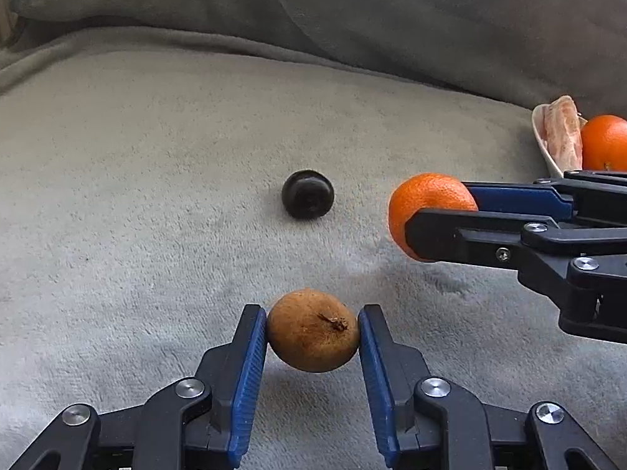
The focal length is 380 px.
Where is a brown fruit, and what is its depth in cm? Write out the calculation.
Pixel: (312, 330)
Edge pixels: (303, 371), (323, 292)
Span in pixels = sqrt((323 - 303)^2 + (371 - 292)^2) = 81 px
True span ≈ 2.5 cm
Distance = focal length * true span / span in pixels = 380 * 2.5 / 81 = 11.7 cm
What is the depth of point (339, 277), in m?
0.166
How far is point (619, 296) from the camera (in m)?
0.067
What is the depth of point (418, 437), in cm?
6.8
